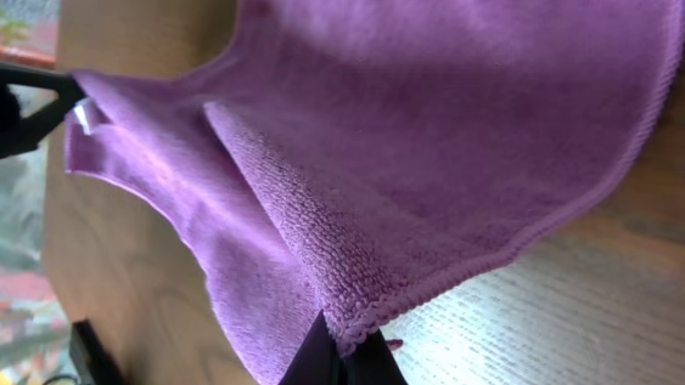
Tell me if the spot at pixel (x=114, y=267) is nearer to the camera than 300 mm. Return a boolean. False
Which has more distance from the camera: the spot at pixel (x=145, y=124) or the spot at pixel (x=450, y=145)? The spot at pixel (x=145, y=124)
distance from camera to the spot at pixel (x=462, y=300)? Approximately 201 mm
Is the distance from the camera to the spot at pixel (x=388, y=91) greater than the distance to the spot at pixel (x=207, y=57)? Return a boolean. False
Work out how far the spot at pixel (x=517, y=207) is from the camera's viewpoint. Approximately 162 mm
